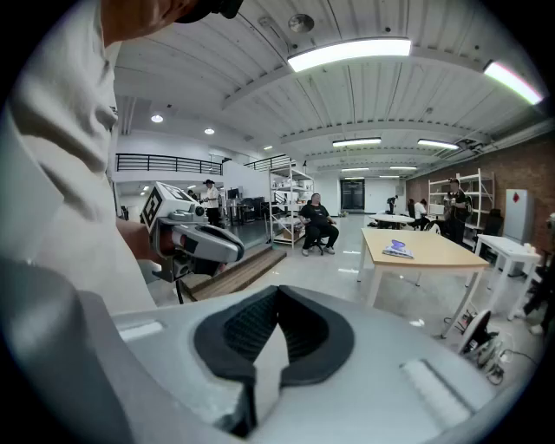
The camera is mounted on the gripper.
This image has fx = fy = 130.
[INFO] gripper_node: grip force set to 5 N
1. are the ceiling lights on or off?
on
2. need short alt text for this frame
Fisheye gripper view of a busy workshop
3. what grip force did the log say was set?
The grip force was set to 5 N.
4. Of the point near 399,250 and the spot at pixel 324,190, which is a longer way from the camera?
spot at pixel 324,190
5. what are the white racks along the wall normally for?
storing things on shelves
